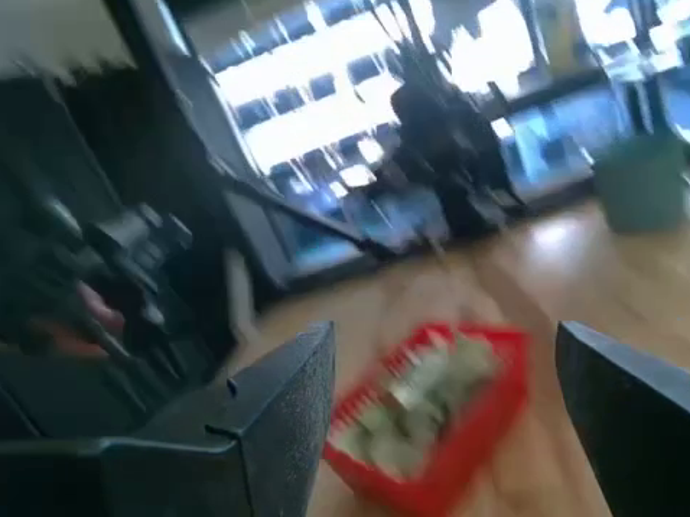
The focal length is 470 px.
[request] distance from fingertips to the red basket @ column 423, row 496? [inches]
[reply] 7.8
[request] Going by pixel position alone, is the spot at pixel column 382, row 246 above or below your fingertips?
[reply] above
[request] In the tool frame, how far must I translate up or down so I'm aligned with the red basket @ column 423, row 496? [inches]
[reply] down 6.5
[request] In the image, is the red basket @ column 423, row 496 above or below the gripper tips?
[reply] below
